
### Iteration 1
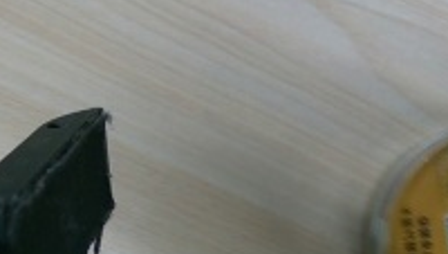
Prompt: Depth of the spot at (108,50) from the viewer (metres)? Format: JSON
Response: {"answer_m": 0.156}

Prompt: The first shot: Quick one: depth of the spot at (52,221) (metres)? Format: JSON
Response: {"answer_m": 0.075}


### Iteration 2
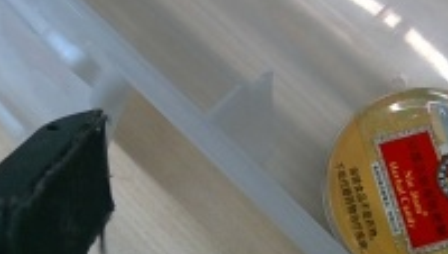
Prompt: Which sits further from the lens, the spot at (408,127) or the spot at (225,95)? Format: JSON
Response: {"answer": "spot at (225,95)"}

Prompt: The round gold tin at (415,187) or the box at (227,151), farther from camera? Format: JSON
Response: {"answer": "box"}

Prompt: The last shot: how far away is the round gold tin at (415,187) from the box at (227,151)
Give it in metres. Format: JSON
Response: {"answer_m": 0.073}

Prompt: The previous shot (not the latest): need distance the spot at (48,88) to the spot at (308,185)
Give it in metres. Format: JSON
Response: {"answer_m": 0.086}

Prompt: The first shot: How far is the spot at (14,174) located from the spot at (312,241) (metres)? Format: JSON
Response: {"answer_m": 0.100}

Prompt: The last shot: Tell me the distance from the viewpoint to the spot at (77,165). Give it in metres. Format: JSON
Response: {"answer_m": 0.083}

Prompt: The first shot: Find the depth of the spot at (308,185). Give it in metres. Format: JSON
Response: {"answer_m": 0.151}

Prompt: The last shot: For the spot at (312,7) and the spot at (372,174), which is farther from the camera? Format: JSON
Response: {"answer": "spot at (312,7)"}

